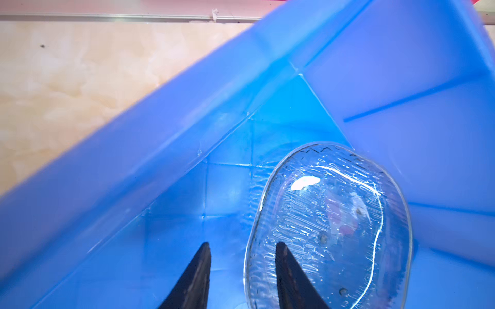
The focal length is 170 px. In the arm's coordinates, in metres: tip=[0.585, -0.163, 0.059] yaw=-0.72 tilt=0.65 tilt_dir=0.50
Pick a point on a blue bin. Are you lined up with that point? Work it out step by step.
Blue bin: at (370, 75)
Spot straight below the gripper: (229, 230)
Error right in the picture ~ 0.084 m
Error up in the picture ~ 0.098 m
Picture right, in the arm's axes = (cos(yaw), sin(yaw)) = (cos(-0.72), sin(-0.72)) = (0.752, -0.659)
Picture up, in the arm's axes = (-sin(yaw), cos(yaw)) = (0.659, 0.752)
Move = error right * picture right + error up * picture up = 0.084 * (0.752, -0.659) + 0.098 * (0.659, 0.752) = (0.128, 0.018) m
Goal = tip + move = (0.585, -0.163) + (0.128, 0.018) = (0.713, -0.145) m
Distance to move = sqrt(0.128**2 + 0.018**2) = 0.129 m
Lined up (within 0.02 m)? 0.129 >= 0.02, so no
